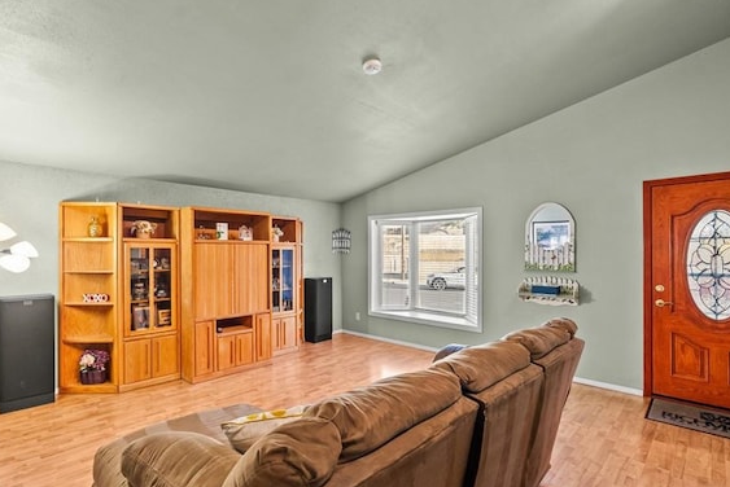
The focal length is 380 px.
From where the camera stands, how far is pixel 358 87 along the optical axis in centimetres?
317

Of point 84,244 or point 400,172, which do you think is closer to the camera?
point 84,244

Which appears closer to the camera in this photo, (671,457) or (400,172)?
(671,457)

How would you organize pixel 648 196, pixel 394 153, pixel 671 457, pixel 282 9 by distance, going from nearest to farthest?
pixel 282 9 → pixel 671 457 → pixel 648 196 → pixel 394 153

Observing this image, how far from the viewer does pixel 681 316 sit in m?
3.67

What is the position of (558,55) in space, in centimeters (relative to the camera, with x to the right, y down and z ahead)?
(161, -157, 322)

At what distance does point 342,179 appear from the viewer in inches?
213

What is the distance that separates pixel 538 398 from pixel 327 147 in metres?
3.28

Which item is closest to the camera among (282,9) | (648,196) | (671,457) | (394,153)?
(282,9)

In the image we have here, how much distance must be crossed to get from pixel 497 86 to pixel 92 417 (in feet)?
15.3

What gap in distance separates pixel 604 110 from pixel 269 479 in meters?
4.64

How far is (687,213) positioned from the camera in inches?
144

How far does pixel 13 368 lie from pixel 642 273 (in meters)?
5.98

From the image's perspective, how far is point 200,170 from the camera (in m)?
4.30

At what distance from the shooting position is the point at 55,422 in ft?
10.0

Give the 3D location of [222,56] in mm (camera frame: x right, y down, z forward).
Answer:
(-962, -1258, 2517)

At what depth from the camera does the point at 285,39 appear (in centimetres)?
246

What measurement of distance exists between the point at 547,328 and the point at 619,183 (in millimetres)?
2526

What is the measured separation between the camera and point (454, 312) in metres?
5.42

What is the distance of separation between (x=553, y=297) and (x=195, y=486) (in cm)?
411

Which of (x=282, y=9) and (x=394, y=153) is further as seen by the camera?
(x=394, y=153)

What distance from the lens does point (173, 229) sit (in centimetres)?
431

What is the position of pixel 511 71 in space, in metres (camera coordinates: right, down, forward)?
(1.27, -1.50, 3.35)
